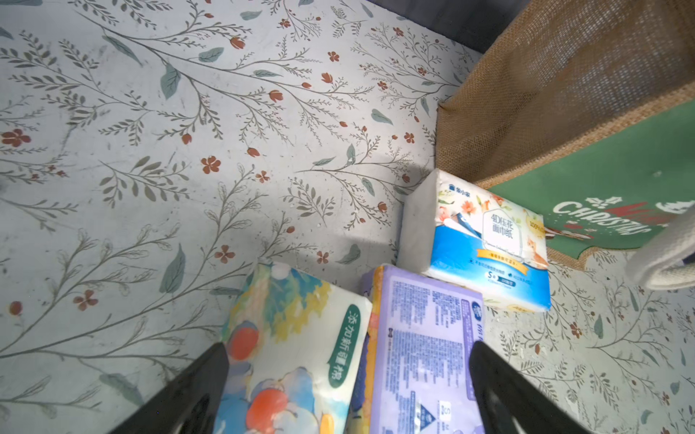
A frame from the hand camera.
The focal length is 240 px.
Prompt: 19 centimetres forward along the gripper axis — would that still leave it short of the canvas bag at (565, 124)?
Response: no

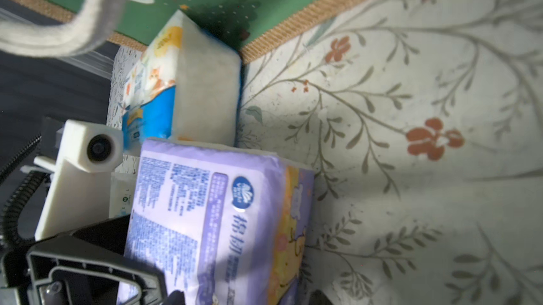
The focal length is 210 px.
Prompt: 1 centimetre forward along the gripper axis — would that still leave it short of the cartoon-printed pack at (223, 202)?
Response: yes

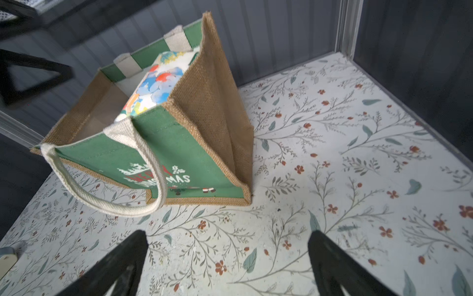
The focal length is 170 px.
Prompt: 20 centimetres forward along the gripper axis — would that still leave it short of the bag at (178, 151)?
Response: no

